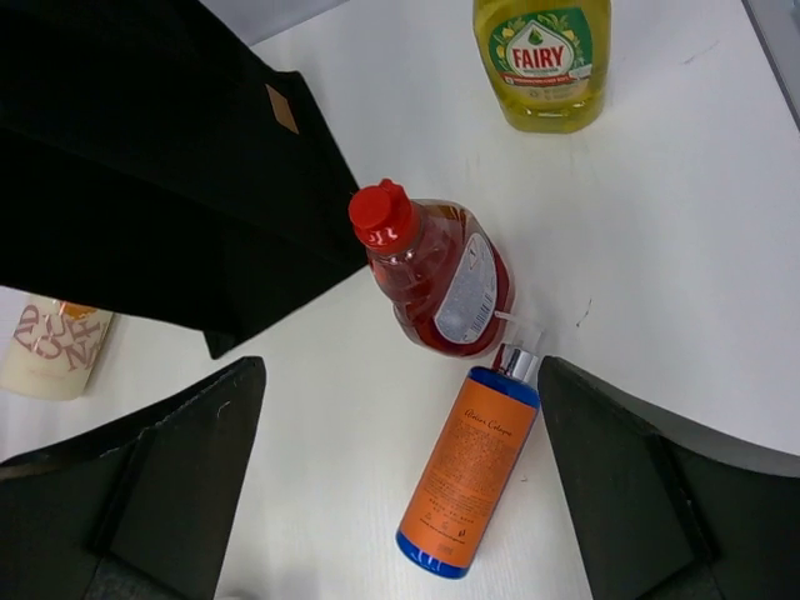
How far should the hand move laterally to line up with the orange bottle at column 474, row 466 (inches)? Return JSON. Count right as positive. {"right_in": 1.9}
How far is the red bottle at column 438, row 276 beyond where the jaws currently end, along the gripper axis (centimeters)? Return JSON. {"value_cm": 9.6}
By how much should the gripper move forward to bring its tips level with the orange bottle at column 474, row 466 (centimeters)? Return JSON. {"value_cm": 4.4}
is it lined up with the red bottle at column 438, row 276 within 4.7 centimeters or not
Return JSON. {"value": false}
